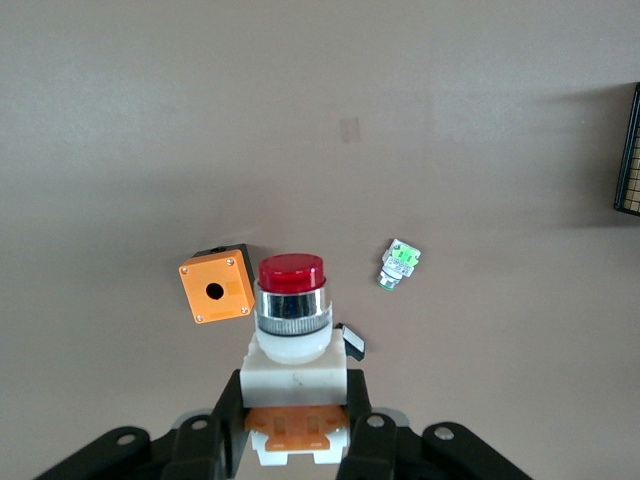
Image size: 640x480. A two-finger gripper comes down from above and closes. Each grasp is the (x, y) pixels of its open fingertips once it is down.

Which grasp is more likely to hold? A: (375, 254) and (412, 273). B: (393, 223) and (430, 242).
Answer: A

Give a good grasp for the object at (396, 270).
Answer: [[380, 292], [411, 236]]

